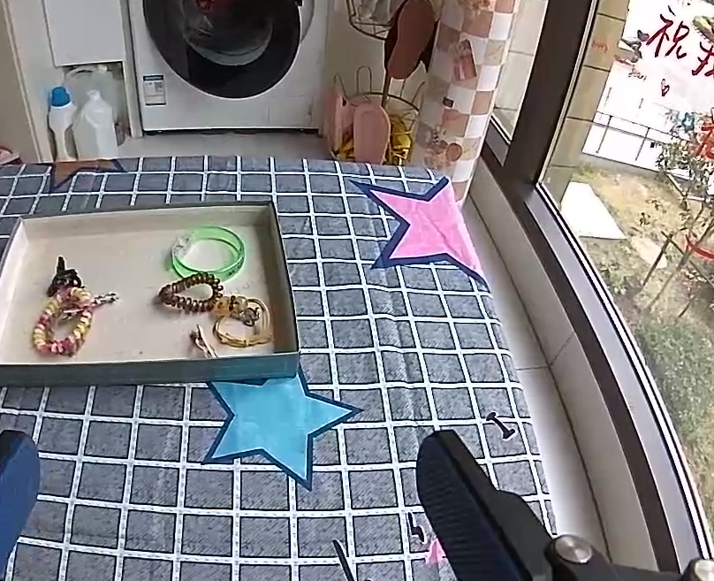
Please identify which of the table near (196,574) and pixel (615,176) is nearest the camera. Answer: The table near (196,574)
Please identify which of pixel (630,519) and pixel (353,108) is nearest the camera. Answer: Pixel (630,519)
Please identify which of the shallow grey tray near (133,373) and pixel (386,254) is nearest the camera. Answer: The shallow grey tray near (133,373)
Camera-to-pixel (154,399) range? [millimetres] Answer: Approximately 434 mm
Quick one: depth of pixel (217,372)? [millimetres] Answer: Approximately 449 mm
